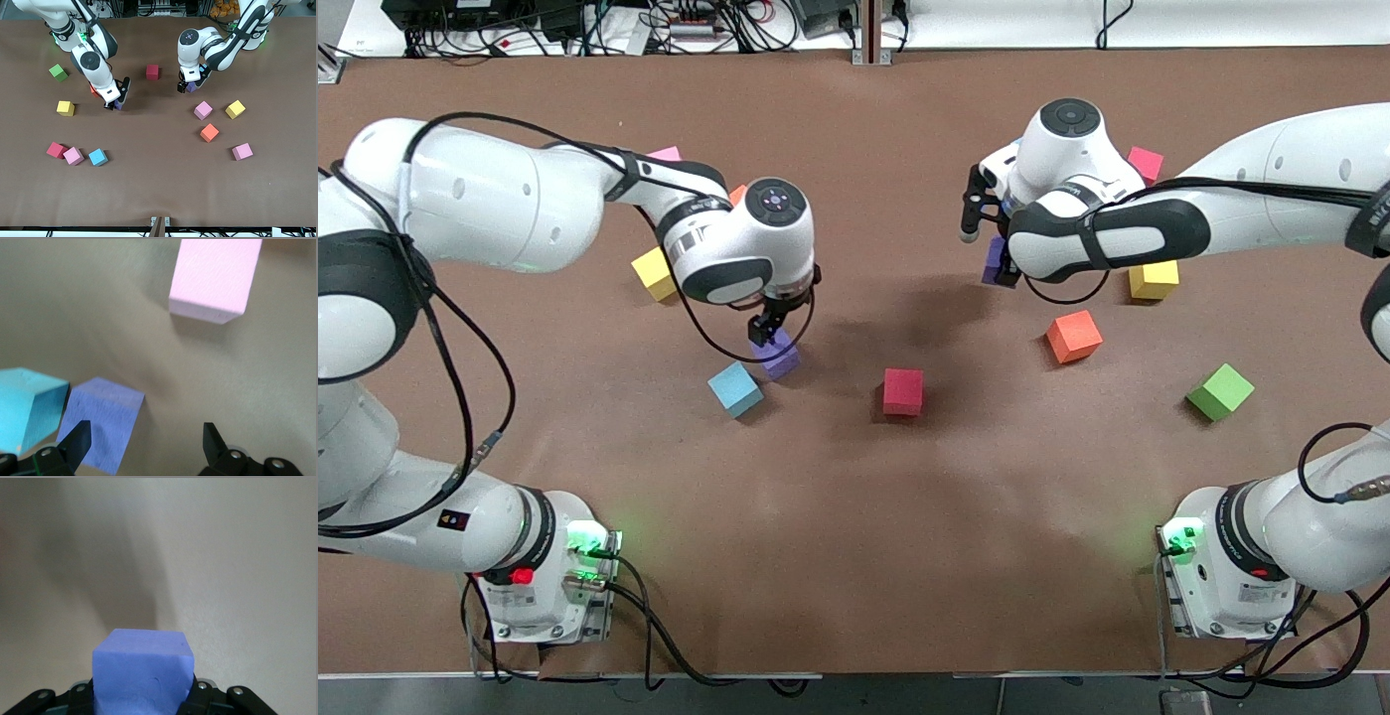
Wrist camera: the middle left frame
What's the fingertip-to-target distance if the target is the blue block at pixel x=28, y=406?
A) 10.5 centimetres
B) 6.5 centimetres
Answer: A
